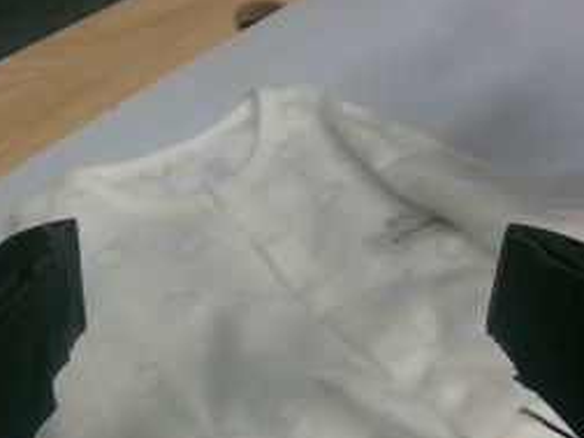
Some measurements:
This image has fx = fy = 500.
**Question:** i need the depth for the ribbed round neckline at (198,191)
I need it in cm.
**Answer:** 26.0

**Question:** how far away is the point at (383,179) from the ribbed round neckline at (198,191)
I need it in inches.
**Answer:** 4.0

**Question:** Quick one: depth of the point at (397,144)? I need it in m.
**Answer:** 0.302

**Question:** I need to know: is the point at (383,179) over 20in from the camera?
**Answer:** no

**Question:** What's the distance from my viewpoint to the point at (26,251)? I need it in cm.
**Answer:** 7.5

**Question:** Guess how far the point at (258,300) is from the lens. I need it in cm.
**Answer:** 23.2

